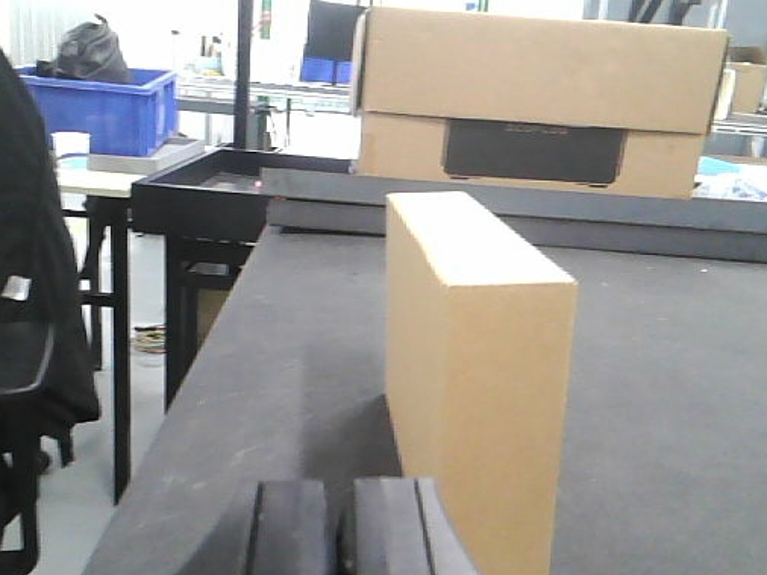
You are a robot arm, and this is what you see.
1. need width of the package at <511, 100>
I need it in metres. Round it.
0.22 m
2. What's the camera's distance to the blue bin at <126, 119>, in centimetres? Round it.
172 cm
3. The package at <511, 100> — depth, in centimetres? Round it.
102 cm
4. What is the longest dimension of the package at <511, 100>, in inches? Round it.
19 in
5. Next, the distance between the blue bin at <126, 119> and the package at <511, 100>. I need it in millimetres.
1010 mm
